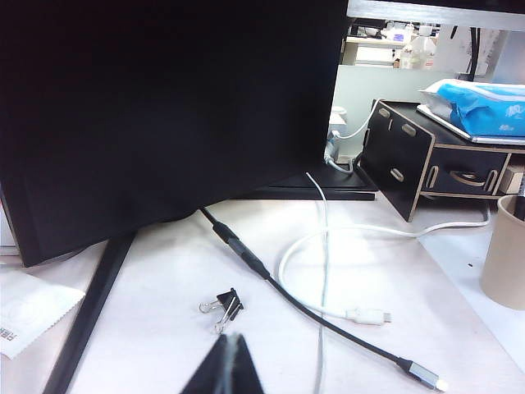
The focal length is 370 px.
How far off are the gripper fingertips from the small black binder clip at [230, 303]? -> It's 0.226 metres.
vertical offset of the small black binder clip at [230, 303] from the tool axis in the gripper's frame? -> The gripper should go 0.151 metres down.
